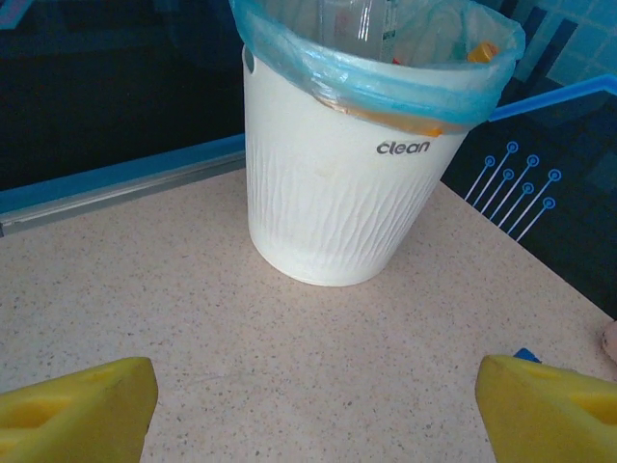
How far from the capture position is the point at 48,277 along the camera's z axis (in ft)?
1.433

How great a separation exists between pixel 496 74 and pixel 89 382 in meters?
0.333

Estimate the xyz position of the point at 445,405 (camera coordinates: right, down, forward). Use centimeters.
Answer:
(14.9, 18.7, 41.1)

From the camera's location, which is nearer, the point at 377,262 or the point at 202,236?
the point at 377,262

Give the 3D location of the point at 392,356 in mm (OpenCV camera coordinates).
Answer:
(97, 142, 441)

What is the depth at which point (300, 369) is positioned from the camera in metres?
0.412

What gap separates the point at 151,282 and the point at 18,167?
0.269 metres

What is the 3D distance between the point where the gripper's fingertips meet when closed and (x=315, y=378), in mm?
338

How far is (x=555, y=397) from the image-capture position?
68mm

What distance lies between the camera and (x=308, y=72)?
0.276 meters

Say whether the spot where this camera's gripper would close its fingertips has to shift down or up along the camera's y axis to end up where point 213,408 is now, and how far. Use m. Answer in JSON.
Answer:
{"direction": "down", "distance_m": 0.137}

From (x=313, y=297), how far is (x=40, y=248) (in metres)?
0.343

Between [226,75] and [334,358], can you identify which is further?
[226,75]

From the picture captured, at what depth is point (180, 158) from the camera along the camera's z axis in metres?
0.645

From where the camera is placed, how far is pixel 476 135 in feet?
2.016

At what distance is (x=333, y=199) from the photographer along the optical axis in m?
0.370

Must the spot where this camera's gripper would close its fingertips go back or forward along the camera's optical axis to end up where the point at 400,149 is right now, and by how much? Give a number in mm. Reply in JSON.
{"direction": "forward", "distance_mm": 227}

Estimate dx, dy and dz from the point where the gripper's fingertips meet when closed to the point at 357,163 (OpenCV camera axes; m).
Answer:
(0.040, -0.098, 0.238)

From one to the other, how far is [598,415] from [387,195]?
1.004 ft

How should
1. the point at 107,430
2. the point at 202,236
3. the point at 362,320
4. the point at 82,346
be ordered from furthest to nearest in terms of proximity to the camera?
the point at 202,236, the point at 362,320, the point at 82,346, the point at 107,430

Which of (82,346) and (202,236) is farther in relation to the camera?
(202,236)

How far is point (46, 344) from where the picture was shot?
38.5 centimetres

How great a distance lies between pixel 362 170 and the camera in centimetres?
33.7

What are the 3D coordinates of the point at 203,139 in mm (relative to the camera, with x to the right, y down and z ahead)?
(-188, -170, 667)

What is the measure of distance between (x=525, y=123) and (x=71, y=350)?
649mm

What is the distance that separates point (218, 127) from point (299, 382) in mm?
463

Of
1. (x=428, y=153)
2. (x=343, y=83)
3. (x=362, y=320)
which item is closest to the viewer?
(x=343, y=83)
